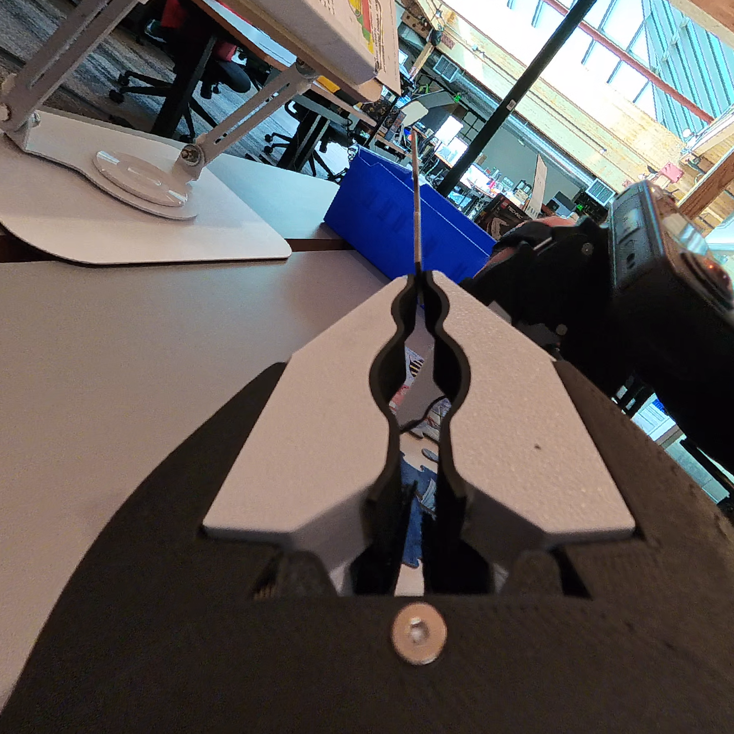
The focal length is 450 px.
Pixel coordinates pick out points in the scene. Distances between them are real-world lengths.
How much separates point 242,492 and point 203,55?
2480 millimetres

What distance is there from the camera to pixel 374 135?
2.88m

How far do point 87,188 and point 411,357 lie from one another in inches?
10.61

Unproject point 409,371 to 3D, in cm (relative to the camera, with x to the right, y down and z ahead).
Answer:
(4.1, 0.1, 38.7)

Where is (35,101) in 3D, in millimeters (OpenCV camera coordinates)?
(-184, -153, 266)

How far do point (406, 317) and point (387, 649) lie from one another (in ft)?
0.26

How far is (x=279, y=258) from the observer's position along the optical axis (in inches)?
15.80

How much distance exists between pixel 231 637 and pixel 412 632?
0.065ft

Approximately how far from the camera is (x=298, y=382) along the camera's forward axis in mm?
93

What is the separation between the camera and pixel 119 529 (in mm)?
71

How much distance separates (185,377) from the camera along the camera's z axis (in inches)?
9.39

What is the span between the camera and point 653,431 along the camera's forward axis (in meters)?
3.80

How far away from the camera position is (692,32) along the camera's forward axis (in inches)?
151.10

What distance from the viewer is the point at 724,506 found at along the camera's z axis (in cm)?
57.9

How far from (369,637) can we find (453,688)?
0.01 metres

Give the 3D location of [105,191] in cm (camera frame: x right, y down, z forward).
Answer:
(-17.0, -12.0, 31.3)

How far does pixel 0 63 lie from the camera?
2051mm
